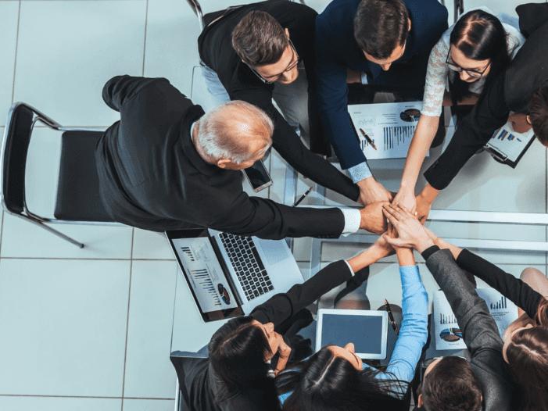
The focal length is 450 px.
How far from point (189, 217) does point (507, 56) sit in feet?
4.26

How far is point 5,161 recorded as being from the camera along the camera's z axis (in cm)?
188

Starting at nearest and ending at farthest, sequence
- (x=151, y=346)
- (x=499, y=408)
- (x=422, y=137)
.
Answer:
(x=499, y=408) → (x=422, y=137) → (x=151, y=346)

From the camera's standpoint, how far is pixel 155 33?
2.85 meters

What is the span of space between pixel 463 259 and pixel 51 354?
2300 millimetres

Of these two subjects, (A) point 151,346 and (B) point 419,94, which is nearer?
(B) point 419,94

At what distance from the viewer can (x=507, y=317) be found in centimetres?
174

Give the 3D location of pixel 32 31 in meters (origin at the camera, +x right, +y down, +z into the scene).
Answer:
(-1.57, -1.13, 2.93)

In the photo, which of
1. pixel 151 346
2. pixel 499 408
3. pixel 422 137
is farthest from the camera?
pixel 151 346

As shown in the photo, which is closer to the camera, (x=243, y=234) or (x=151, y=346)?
(x=243, y=234)

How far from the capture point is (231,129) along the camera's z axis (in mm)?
1357

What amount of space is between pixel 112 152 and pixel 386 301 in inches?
46.5

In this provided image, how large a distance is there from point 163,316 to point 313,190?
1.23 m

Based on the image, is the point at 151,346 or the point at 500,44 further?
the point at 151,346

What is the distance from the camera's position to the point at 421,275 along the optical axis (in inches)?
72.7

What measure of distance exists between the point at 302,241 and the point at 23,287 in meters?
1.80

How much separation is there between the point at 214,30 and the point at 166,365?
1812 millimetres

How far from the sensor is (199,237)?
1878mm

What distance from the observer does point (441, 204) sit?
2003 millimetres

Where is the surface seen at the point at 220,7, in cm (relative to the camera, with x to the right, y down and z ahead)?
(-33, -124, 282)

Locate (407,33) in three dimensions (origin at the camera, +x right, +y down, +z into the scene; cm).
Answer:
(48, -61, 160)

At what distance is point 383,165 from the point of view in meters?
1.97

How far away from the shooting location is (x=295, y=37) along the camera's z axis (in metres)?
1.81
